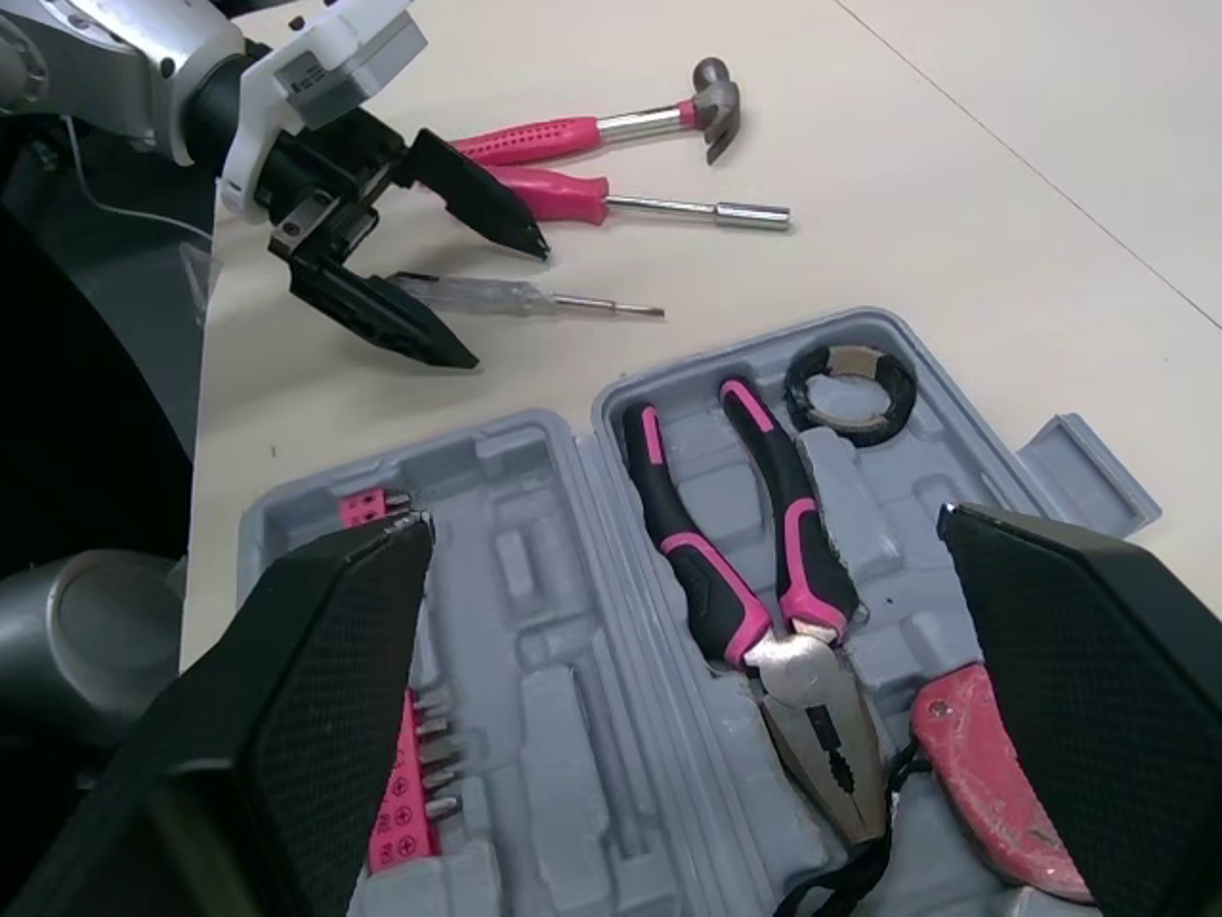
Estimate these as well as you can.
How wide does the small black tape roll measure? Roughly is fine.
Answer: The small black tape roll is approximately 44 millimeters in width.
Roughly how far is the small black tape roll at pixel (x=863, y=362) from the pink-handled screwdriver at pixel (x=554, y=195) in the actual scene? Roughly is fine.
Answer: The vector from the small black tape roll at pixel (x=863, y=362) to the pink-handled screwdriver at pixel (x=554, y=195) has a length of 175 millimeters.
